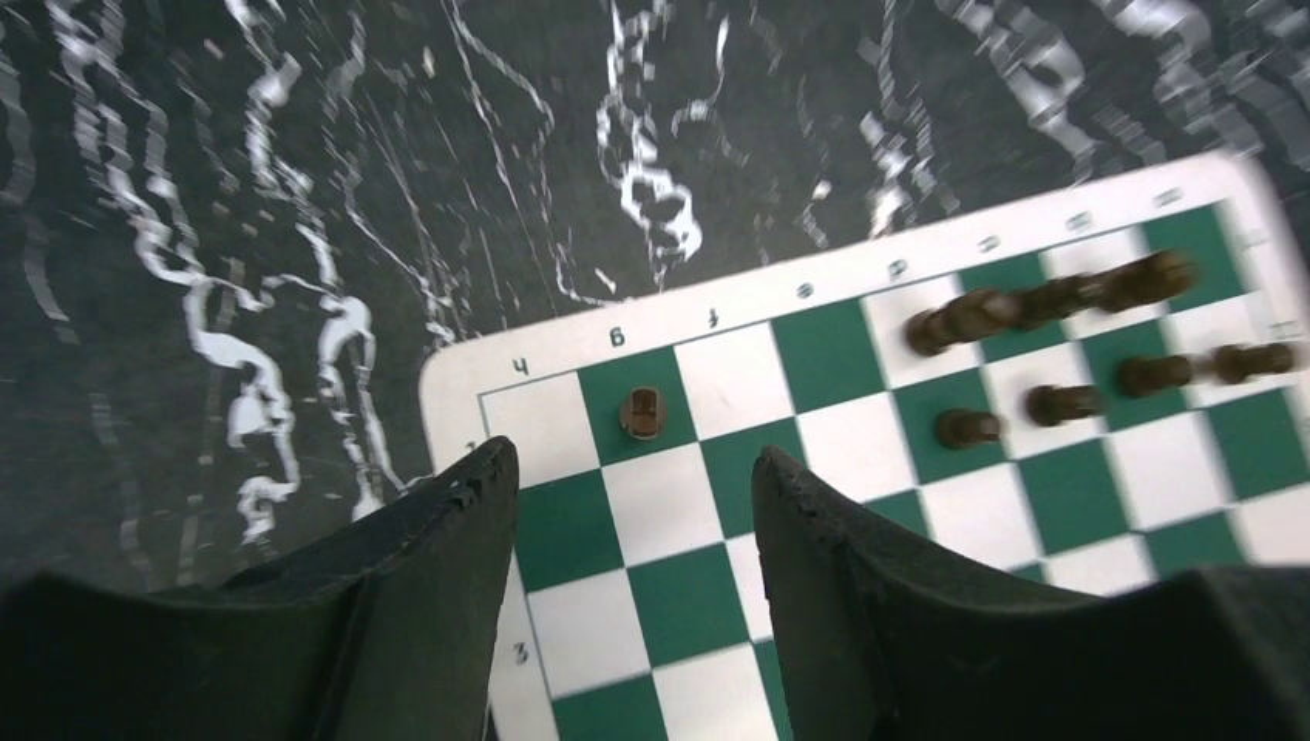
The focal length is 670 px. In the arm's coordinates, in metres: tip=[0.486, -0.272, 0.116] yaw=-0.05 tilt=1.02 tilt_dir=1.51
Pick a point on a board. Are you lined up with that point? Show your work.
Board: at (1148, 490)
Spot straight below the gripper: (632, 464)
Offset right in the image ≈ 0.191 m
Offset up in the image ≈ -0.008 m
Image right, in the arm's axes = (cos(yaw), sin(yaw)) = (cos(-0.05), sin(-0.05)) = (0.999, -0.050)
Image up, in the arm's axes = (-sin(yaw), cos(yaw)) = (0.050, 0.999)
Move = offset right * image right + offset up * image up = 0.191 * (0.999, -0.050) + (-0.008) * (0.050, 0.999) = (0.190, -0.018) m
Goal = tip + move = (0.486, -0.272) + (0.190, -0.018) = (0.676, -0.290) m
Length of the move = sqrt(0.190^2 + (-0.018)^2) = 0.191 m
Lined up (within 0.02 m)? 0.191 >= 0.02, so no
